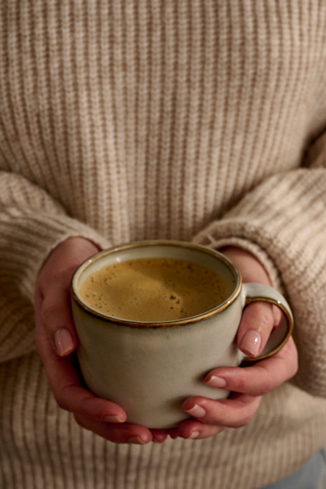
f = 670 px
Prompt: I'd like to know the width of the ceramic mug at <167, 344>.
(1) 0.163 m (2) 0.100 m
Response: 2

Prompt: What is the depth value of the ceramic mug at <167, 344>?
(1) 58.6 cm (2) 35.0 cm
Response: 2

